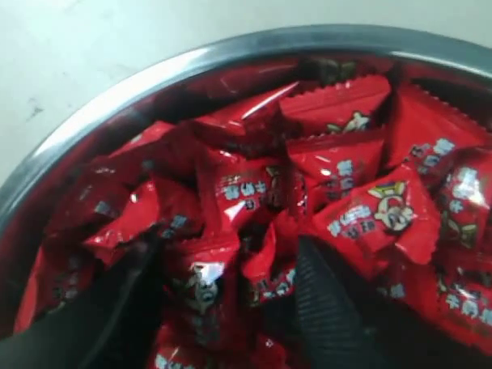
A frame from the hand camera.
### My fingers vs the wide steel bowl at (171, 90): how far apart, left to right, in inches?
Left by 0.7 in

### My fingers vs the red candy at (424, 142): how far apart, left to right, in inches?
Right by 2.2 in

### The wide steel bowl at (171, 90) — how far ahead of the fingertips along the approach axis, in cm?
1.8 cm

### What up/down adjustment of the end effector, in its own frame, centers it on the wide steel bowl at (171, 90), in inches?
Up by 1.9 in

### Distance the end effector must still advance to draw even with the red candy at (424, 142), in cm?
0.9 cm

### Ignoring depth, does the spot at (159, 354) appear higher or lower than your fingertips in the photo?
Lower

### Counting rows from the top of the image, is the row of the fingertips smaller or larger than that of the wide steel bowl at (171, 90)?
Larger

